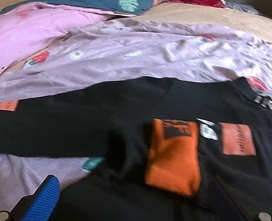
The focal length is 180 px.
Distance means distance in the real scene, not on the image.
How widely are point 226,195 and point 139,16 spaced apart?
991 mm

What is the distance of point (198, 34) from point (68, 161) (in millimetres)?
508

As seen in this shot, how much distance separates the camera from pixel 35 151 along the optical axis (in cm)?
21.1

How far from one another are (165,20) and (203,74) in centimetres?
57.7

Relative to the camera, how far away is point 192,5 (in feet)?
4.123

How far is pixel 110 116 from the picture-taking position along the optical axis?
9.14 inches

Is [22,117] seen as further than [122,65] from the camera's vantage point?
No

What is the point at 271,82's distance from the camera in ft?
1.075

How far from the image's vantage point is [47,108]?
0.278 metres

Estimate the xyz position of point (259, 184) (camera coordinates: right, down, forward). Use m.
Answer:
(0.132, 0.074, 0.150)

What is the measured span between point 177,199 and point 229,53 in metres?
0.414

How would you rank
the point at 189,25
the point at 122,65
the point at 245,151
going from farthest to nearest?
the point at 189,25 → the point at 122,65 → the point at 245,151

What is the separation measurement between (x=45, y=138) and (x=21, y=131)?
0.184 ft

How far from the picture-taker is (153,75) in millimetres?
335

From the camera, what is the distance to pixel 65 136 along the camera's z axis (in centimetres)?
22.3

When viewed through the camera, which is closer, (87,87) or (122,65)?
(87,87)

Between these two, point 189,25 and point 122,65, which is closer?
point 122,65

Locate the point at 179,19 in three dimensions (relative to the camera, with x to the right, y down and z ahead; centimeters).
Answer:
(22.0, -46.4, 82.6)

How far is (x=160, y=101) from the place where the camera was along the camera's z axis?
0.846 ft

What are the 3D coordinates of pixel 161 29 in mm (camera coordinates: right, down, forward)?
(81, -251, 526)

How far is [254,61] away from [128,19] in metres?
0.466

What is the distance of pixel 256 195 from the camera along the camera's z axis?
141 mm

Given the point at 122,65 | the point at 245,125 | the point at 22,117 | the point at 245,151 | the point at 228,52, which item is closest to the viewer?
the point at 245,151
